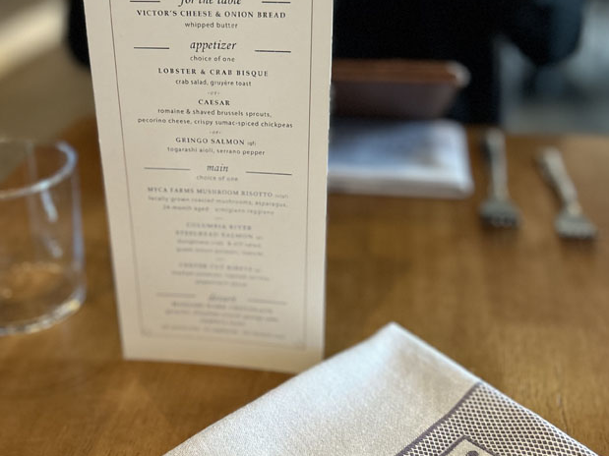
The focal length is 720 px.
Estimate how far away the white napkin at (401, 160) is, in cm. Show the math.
Opposite edges: (328, 162), (470, 162)
True size ≈ 14.3 cm
Apparent size = 470 - 328 = 142 px
Depth = focal length * true size / apparent size = 720 * 14.3 / 142 = 72.5 cm
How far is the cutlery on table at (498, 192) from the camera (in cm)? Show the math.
Opposite edges: (499, 129), (499, 228)
True size ≈ 9.3 cm
Apparent size = 228 - 129 = 99 px
Depth = focal length * true size / apparent size = 720 * 9.3 / 99 = 67.6 cm
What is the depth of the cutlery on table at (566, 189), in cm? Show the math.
Opposite edges: (541, 149), (584, 240)
True size ≈ 9.4 cm
Apparent size = sqrt((584 - 541)^2 + (240 - 149)^2) = 101 px
Depth = focal length * true size / apparent size = 720 * 9.4 / 101 = 67.0 cm
